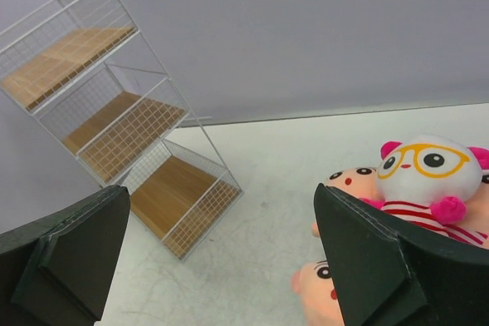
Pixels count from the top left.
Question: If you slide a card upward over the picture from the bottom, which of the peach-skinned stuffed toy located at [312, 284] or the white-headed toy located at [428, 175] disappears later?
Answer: The white-headed toy.

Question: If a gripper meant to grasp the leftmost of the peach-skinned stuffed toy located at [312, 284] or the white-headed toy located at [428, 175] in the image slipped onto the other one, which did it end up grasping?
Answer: The white-headed toy.

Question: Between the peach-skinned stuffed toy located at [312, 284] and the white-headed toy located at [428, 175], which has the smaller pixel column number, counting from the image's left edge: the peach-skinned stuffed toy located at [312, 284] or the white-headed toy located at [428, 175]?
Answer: The peach-skinned stuffed toy.

